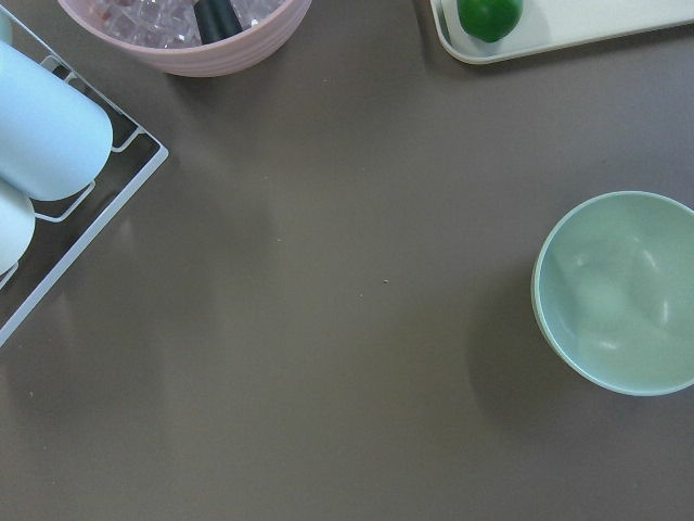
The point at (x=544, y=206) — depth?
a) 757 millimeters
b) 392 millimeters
b
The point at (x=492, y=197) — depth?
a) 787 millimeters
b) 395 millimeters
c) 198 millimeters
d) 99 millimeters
b
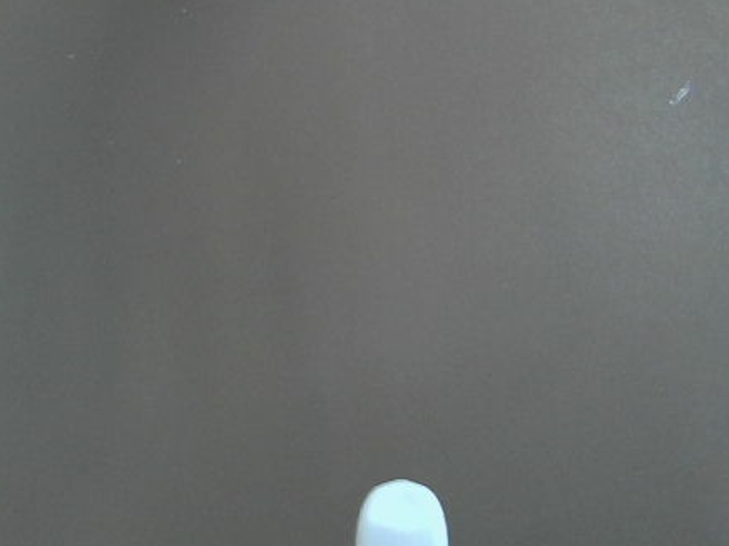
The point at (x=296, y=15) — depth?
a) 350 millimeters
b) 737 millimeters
a
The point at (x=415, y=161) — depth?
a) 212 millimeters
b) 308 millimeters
b
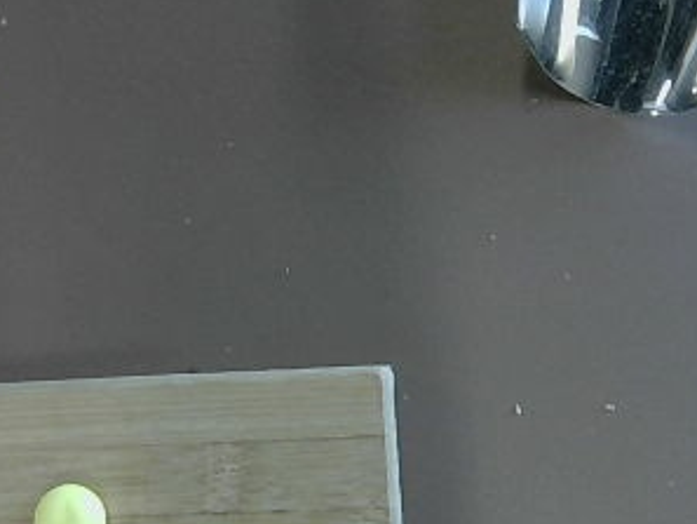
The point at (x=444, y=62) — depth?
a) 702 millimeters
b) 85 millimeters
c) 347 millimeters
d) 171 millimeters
c
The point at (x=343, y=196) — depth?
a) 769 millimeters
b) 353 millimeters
b
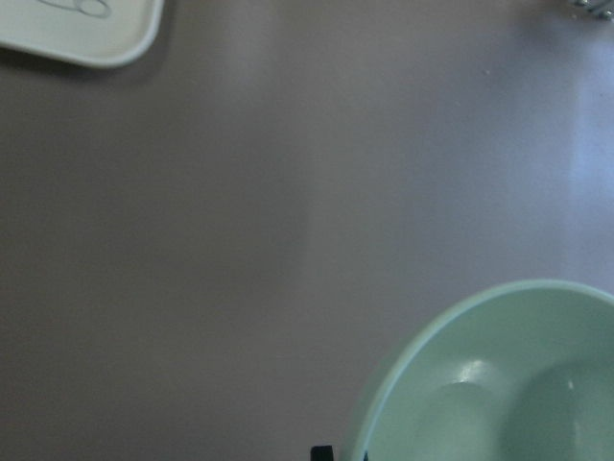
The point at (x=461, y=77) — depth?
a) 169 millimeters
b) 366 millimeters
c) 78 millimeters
b
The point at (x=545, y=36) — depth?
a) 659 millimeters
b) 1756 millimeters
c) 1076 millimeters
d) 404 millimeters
d
